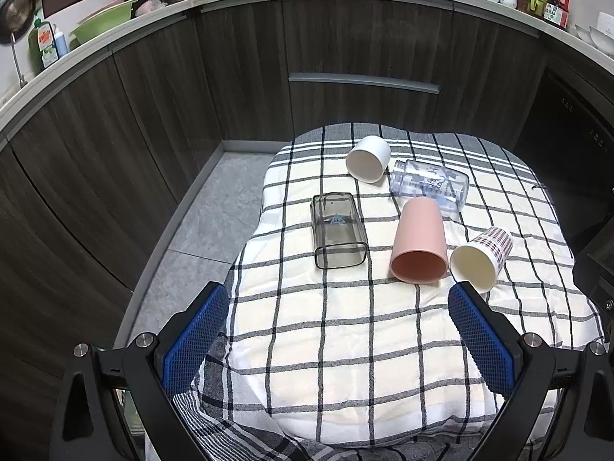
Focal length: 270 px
If a strip of tape covers one side edge of the picture far enough to hide the plaid paper cup at (482, 256) but not the white cup at (368, 158), which edge is it on: left or right? right
If the camera pans left, will the pink cup at (417, 240) drift toward the middle of the frame? no
Which way in the image should the plaid paper cup at (482, 256) be dragged so it ends up nearer the smoky square cup at (338, 230), right or left? left
If a curtain were drawn across the photo starting from the right edge, would the pink cup at (417, 240) be hidden before the centre is? yes
